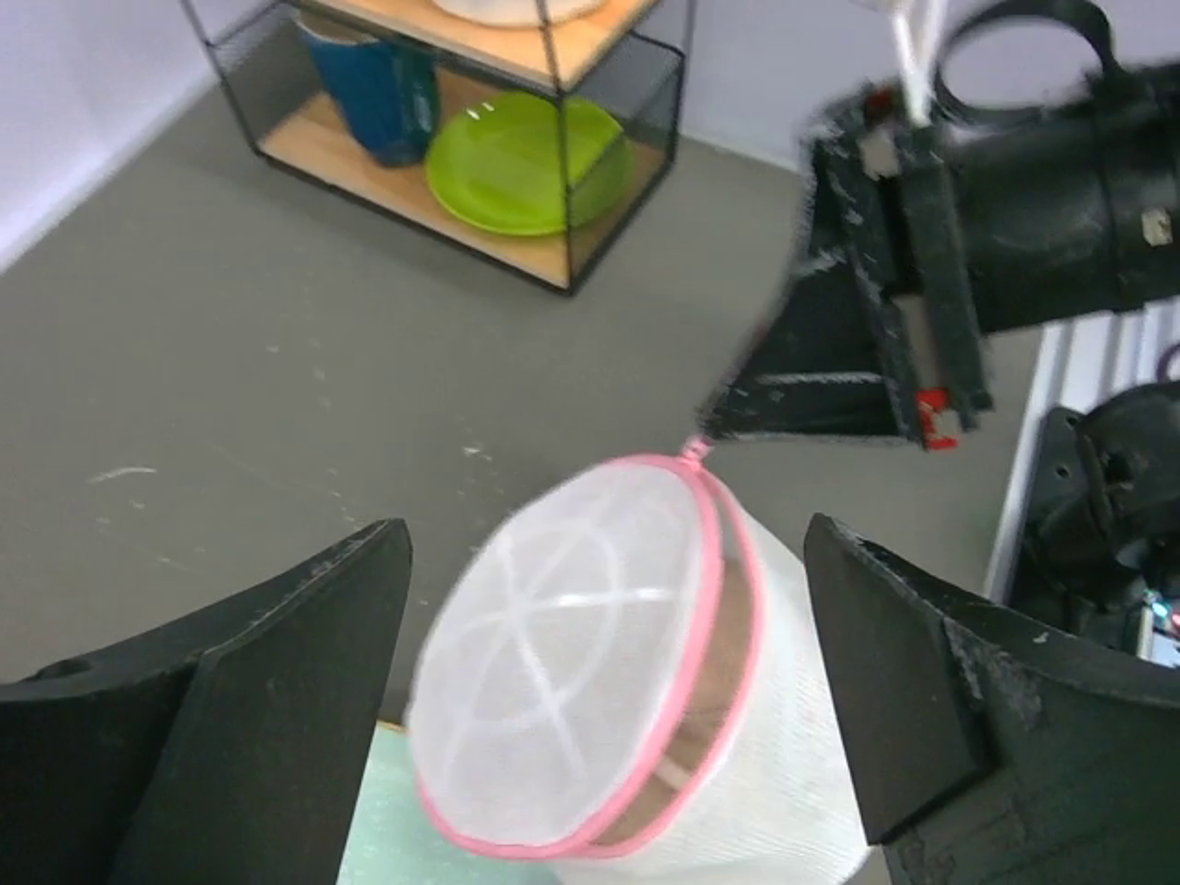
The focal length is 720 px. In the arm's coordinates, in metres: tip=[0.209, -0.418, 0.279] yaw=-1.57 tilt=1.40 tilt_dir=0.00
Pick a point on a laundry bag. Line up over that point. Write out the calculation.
Laundry bag: pixel (620, 719)
Spot straight below the gripper: (608, 666)
Gap right in the image ≈ 0.003 m
Gap up in the image ≈ -0.019 m
Image right, in the arm's axes = (cos(yaw), sin(yaw)) = (cos(-1.57), sin(-1.57)) = (0.001, -1.000)
Image up, in the arm's axes = (-sin(yaw), cos(yaw)) = (1.000, 0.001)
Move = gap right * image right + gap up * image up = 0.003 * (0.001, -1.000) + (-0.019) * (1.000, 0.001) = (-0.019, -0.003) m
Goal = tip + move = (0.209, -0.418) + (-0.019, -0.003) = (0.190, -0.421) m
Distance to move = sqrt((-0.019)^2 + (-0.003)^2) = 0.019 m
Lined up already (within 0.02 m)? 0.019 < 0.02, so yes
